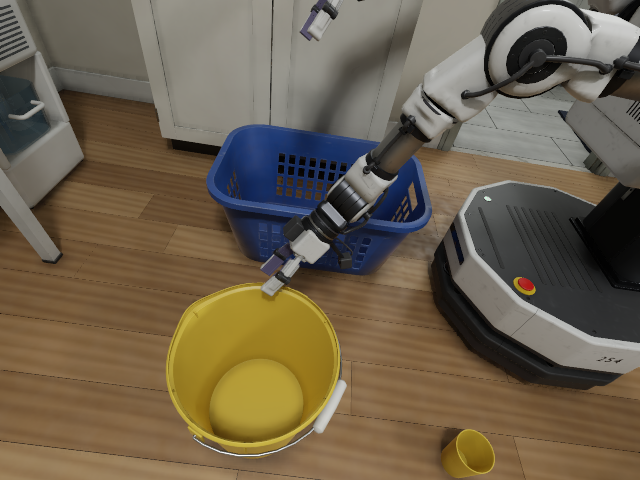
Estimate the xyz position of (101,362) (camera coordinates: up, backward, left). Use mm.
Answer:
(-277, -767, 495)

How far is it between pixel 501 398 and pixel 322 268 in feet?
1.850

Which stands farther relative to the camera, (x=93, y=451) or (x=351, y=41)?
(x=351, y=41)

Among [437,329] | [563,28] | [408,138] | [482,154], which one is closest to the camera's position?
[563,28]

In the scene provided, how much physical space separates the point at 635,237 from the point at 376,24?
2.720ft

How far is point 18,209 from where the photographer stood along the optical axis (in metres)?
0.786

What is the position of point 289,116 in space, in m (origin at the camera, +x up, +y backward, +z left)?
(0.422, -1.159, 0.104)

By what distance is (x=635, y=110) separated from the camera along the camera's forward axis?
0.583m

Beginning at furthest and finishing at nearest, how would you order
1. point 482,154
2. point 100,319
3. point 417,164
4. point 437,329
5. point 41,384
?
point 482,154
point 417,164
point 437,329
point 100,319
point 41,384

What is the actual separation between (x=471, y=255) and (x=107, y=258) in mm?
976

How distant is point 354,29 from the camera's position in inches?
37.74

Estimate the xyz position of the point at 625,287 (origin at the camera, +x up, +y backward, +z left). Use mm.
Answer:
(-109, -777, -700)

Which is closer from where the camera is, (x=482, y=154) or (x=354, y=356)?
(x=354, y=356)

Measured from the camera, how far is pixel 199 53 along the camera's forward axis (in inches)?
40.83

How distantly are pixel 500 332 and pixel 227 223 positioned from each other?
84.1 centimetres

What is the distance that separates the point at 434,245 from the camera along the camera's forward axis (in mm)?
1173

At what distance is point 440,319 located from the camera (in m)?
0.966

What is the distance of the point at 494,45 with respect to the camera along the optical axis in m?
0.364

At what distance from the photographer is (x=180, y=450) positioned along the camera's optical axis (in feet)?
2.205

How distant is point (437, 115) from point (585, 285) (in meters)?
0.630

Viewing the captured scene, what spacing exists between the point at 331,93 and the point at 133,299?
843 millimetres

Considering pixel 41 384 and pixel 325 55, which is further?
pixel 325 55

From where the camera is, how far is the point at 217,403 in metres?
0.736
